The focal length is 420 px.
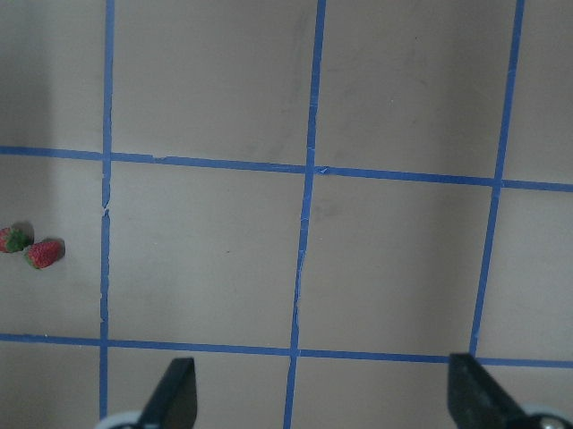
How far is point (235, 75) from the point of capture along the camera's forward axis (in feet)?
1.604

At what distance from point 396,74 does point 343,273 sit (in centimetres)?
25.1

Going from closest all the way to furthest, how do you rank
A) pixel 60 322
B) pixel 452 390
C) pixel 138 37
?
pixel 452 390
pixel 138 37
pixel 60 322

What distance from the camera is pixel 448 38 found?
49.2 centimetres

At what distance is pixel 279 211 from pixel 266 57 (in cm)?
18.3

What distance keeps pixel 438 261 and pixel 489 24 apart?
293 mm

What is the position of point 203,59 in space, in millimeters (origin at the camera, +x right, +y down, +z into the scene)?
(-98, -184, 485)

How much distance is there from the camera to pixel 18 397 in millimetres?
534

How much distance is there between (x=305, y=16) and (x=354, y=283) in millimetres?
329

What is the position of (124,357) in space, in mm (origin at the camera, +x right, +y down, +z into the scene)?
(-210, 181, 532)

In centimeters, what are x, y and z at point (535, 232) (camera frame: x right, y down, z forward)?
(31.8, 2.1, 53.1)

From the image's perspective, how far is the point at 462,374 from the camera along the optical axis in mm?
133

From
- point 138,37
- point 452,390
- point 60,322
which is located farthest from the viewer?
point 60,322

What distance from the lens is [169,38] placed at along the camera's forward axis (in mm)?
480

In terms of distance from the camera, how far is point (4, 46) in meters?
0.474

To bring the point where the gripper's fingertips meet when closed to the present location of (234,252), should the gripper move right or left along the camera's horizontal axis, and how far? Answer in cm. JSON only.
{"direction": "left", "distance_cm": 7.9}

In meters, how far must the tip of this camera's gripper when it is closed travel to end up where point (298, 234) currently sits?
0.361

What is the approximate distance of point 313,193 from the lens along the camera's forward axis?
51.3 cm

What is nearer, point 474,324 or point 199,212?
point 199,212

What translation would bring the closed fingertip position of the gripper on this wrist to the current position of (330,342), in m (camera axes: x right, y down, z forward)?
(0.044, 0.107, 0.381)

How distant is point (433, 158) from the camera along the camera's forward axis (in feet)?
1.681

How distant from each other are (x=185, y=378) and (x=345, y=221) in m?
0.403

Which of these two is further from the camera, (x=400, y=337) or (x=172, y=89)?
(x=400, y=337)

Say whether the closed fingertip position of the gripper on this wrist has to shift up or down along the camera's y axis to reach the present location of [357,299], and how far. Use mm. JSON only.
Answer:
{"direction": "down", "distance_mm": 50}

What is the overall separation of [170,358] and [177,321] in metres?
0.052

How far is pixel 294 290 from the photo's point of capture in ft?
1.736

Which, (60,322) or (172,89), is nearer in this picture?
(172,89)
